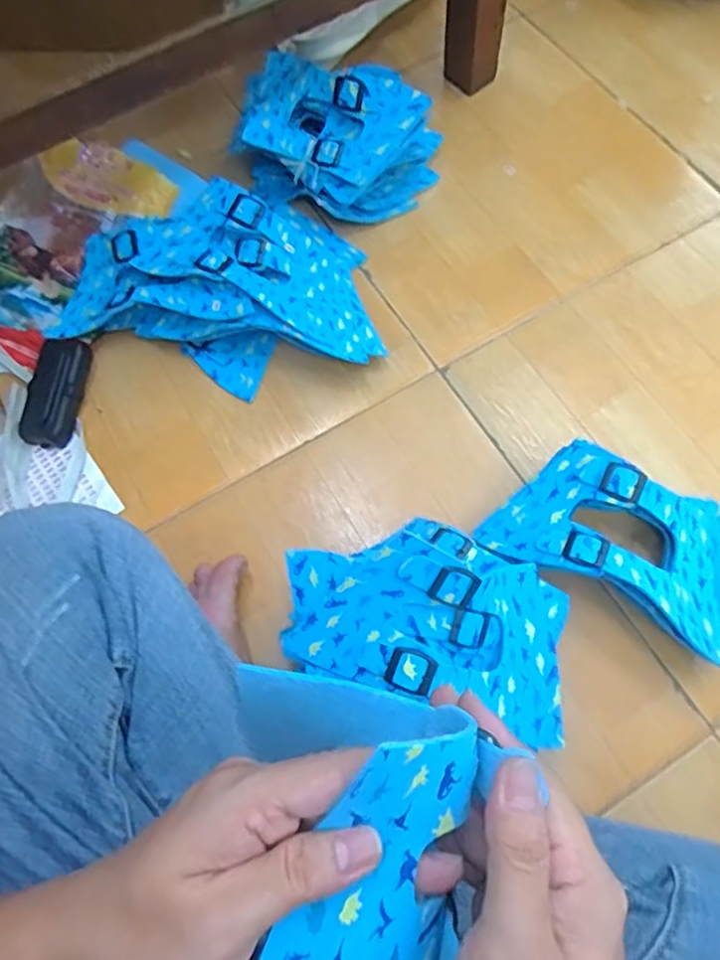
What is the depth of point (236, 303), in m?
0.61
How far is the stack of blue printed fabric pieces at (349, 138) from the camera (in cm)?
69.7
